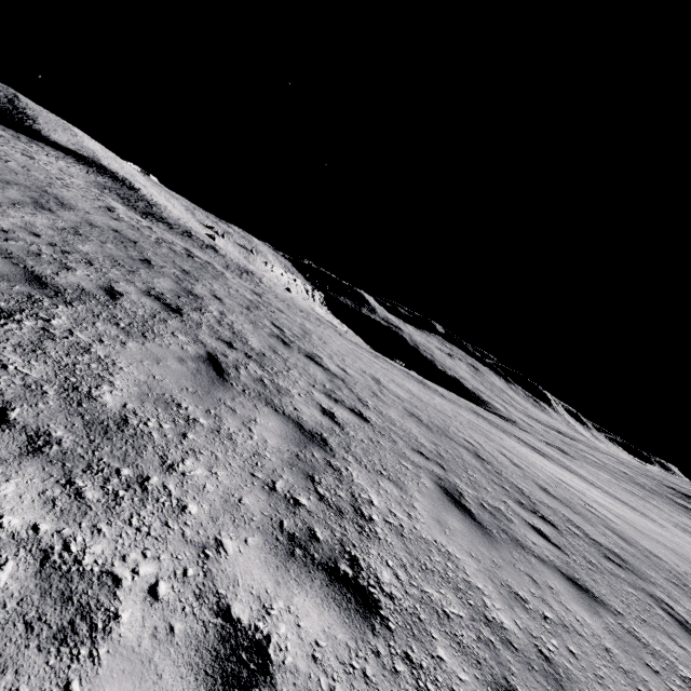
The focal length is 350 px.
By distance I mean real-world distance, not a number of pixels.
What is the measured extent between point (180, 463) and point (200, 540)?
0.76 meters

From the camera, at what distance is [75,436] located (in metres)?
2.52

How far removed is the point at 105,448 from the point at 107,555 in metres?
0.94

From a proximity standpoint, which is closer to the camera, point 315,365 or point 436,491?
point 436,491

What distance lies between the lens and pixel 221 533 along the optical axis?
2.40 meters

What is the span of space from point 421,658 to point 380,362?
46.0 meters

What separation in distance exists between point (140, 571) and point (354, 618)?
139 cm

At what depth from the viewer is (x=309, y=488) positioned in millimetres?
3451

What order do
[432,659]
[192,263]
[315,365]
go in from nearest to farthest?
[432,659] → [315,365] → [192,263]

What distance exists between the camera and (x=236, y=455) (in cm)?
334

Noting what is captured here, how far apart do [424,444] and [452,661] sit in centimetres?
483

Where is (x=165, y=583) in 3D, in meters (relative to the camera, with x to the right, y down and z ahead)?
(-0.98, 1.29, 1.88)

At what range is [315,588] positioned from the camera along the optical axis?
238 cm

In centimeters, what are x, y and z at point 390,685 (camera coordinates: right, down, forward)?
(26, 197, 201)

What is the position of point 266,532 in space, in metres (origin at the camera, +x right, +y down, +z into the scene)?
(-0.60, 1.42, 2.62)

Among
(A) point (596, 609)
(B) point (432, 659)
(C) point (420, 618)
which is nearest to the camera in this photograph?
(B) point (432, 659)

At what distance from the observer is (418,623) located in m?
2.57

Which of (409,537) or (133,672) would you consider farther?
(409,537)

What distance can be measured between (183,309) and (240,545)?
563 cm

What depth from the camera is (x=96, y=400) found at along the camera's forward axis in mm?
3016

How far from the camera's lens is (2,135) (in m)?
17.9

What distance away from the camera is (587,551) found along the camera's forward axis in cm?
625

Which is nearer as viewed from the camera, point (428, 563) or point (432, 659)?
point (432, 659)
